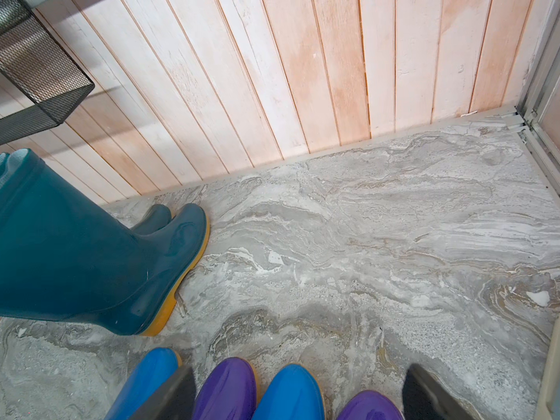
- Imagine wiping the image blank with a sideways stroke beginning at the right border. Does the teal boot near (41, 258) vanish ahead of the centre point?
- no
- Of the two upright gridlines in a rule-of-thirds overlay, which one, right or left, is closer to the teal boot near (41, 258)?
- left
